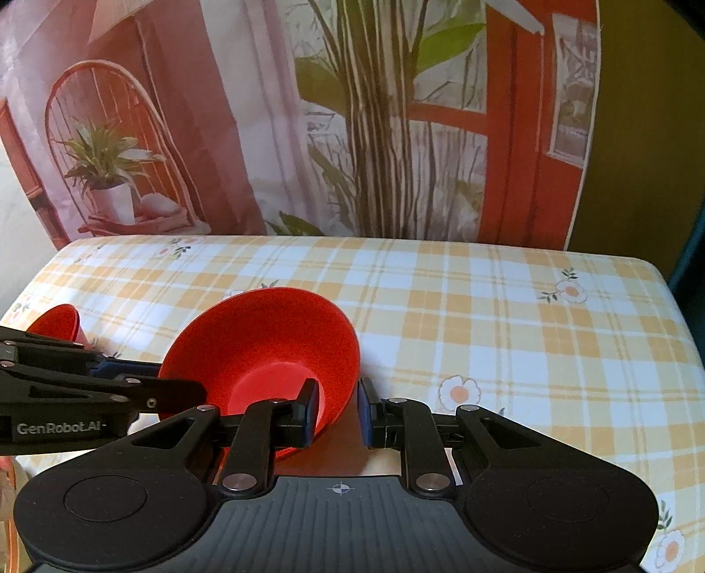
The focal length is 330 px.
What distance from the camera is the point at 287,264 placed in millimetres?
314

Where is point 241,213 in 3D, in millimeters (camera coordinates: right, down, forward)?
(-145, -137, 452)

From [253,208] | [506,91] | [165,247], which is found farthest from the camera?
[253,208]

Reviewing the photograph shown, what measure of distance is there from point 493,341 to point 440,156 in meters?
0.192

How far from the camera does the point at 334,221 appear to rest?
41.3 centimetres

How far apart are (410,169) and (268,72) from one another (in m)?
0.189

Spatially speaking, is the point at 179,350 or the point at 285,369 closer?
the point at 179,350

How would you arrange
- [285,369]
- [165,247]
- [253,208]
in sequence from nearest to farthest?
[285,369] → [165,247] → [253,208]

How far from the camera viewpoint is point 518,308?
233mm

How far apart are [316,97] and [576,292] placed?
317 millimetres

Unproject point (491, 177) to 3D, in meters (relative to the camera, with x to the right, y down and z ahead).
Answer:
(0.152, -0.132, 0.289)

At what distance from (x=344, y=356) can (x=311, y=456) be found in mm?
66

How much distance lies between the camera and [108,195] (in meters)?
0.490

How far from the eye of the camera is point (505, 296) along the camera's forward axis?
0.244 metres

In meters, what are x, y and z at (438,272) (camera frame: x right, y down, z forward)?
(0.086, -0.031, 0.278)

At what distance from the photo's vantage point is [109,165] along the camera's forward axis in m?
0.432

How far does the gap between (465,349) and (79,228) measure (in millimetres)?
870

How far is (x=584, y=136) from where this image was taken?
22.0cm

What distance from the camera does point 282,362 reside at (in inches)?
7.70

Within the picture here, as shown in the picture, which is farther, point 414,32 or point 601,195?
point 601,195

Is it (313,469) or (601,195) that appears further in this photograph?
(601,195)

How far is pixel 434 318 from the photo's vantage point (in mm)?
240
